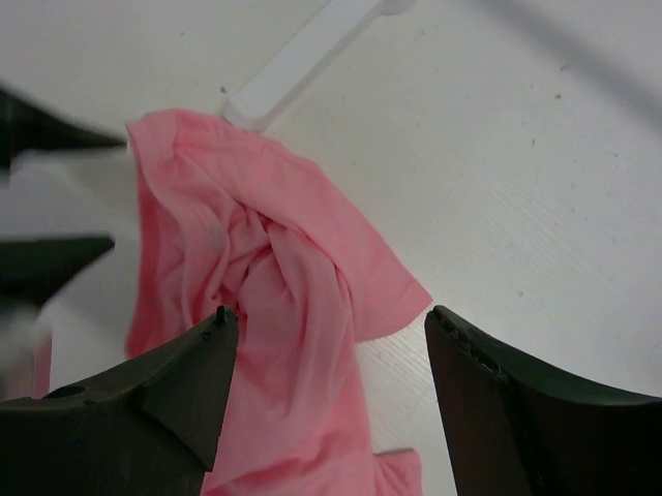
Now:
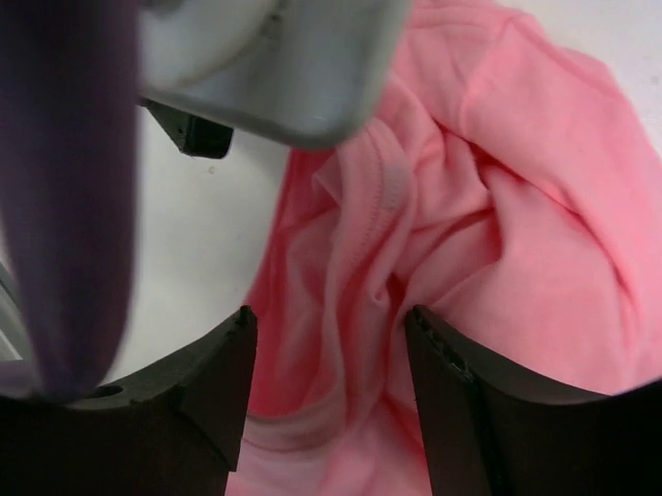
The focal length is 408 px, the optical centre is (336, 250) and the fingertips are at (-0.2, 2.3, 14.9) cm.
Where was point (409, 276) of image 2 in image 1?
[233, 289]
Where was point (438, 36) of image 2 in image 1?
[230, 156]
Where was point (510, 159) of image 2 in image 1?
[279, 219]
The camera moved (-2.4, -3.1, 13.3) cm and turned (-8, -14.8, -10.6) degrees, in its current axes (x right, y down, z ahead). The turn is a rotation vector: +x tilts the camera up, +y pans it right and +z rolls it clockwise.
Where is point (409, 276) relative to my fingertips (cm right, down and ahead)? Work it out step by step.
In image 1: (233, 289)
Lens distortion: small
Without the rotation = (233, 289) rotated by (8, 14.8, 10.6) degrees = (340, 222)
Disparity in x = 340 - 409 = -69 px
Pixels from centre = 340 - 336 = 4 px
Depth = (focal length * move right - pixels from centre * move ahead) / disparity = (408 * (-2.4) - 4 * 13.3) / (-69) = (-979.2 - 53.2) / (-69) = -1032.4 / (-69) = 15.0 cm
Right of the camera = (x - centre x) * depth / focal length = (409 - 336) * 15.0 / 408 = 2.7 cm
Down from the camera = (y - centre y) * depth / focal length = (276 - 250) * 15.0 / 408 = 1.0 cm
Offset = (right, down, depth) - fingertips = (2.7, 1.0, 15.0) - (-0.2, 2.3, 14.9) = (2.9, -1.3, 0.1) cm
Between the fingers? maybe
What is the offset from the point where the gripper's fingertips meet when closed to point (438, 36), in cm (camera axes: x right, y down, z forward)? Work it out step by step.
In image 1: (230, 156)
Lens distortion: small
Without the rotation = (230, 156) rotated by (8, 14.8, 10.6) degrees = (360, 88)
Disparity in x = 360 - 438 = -78 px
Pixels from centre = 360 - 336 = 24 px
Depth = (focal length * move right - pixels from centre * move ahead) / disparity = (408 * (-2.4) - 24 * 13.3) / (-78) = (-979.2 - 319.2) / (-78) = -1298.4 / (-78) = 16.6 cm
Right of the camera = (x - centre x) * depth / focal length = (438 - 336) * 16.6 / 408 = 4.2 cm
Down from the camera = (y - centre y) * depth / focal length = (36 - 250) * 16.6 / 408 = -8.7 cm
Offset = (right, down, depth) - fingertips = (4.2, -8.7, 16.6) - (-0.2, 2.3, 14.9) = (4.4, -11.0, 1.7) cm
Between the fingers? no
